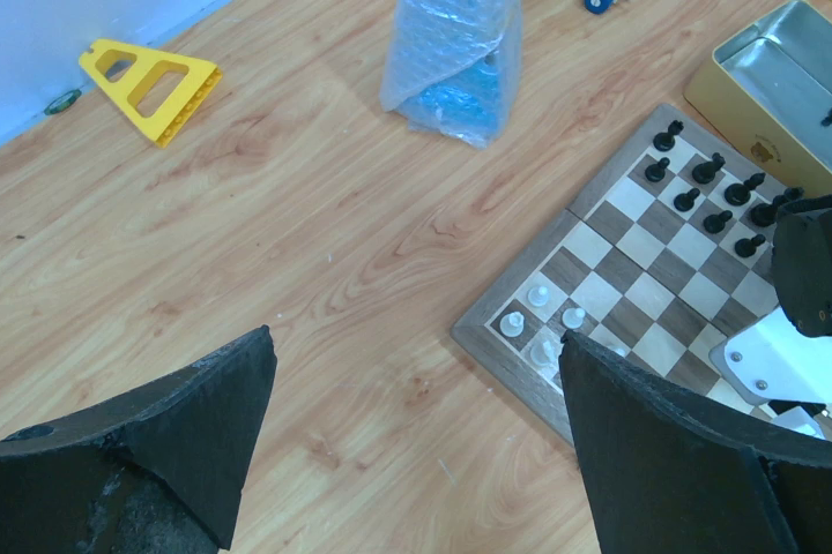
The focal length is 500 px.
> Do you know how far the fingertips are from the tin seen at 737,115? Answer in a sentence.
The tin seen at 737,115 sits 42.7 cm from the gripper's fingertips.
